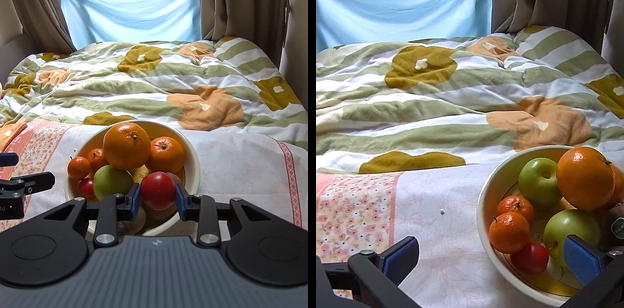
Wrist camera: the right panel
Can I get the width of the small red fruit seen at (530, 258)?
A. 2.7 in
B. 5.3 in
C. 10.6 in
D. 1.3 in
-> D
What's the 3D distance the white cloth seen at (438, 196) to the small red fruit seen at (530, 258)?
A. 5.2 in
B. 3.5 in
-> A
